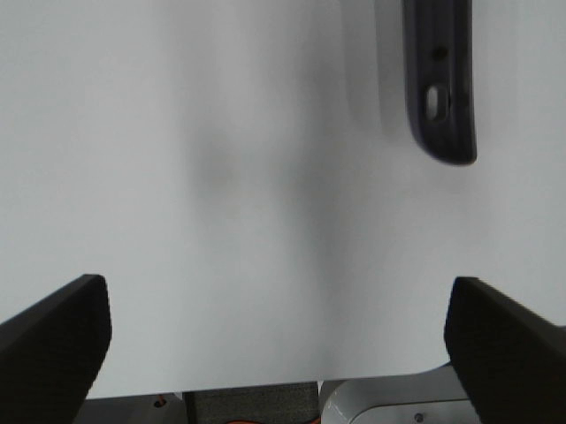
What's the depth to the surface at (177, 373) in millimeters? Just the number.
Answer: 259
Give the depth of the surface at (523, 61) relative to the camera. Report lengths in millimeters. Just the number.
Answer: 213
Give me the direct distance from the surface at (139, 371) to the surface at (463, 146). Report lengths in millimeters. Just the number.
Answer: 218
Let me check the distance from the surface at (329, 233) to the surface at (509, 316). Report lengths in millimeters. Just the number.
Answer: 143
